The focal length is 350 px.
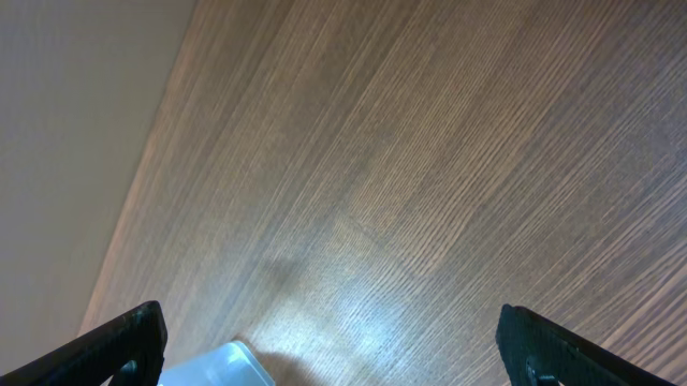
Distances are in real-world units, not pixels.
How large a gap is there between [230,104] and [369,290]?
0.824 feet

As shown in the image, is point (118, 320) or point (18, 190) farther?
point (18, 190)

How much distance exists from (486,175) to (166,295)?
416mm

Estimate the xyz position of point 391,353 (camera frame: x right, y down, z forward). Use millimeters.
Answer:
(46, 147, 315)

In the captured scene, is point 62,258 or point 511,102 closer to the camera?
point 511,102

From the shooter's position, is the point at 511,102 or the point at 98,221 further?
the point at 98,221

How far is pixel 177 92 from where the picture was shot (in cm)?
43.0

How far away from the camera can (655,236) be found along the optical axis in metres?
0.227

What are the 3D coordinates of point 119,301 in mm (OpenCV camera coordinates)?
(-323, 161, 505)

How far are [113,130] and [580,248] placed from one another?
1.637 feet

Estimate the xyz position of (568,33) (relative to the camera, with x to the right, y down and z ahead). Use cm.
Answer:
(16.2, -11.2, 24.4)

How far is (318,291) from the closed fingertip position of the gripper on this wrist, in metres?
0.262

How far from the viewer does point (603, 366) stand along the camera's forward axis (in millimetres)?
61

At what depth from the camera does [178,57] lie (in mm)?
426

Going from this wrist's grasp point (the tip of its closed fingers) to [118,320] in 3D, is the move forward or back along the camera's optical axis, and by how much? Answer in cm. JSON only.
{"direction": "back", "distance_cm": 1.8}

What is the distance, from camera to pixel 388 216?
1.019ft

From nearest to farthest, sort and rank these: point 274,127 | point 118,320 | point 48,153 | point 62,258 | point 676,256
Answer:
point 118,320 < point 676,256 < point 274,127 < point 48,153 < point 62,258

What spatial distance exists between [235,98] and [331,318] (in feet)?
0.844

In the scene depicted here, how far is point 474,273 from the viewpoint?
0.917 feet

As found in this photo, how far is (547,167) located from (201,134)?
35.9cm

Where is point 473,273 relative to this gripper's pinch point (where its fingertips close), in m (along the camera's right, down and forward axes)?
(0.108, 0.032, 0.185)

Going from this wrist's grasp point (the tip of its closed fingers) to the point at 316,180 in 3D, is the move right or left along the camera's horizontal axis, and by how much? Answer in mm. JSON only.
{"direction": "left", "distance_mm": 24}

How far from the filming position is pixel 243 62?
1.245ft

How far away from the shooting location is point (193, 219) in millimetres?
425

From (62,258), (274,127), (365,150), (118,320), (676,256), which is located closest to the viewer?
(118,320)

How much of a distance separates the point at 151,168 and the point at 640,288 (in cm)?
51.4

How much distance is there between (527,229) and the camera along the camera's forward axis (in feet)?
0.856
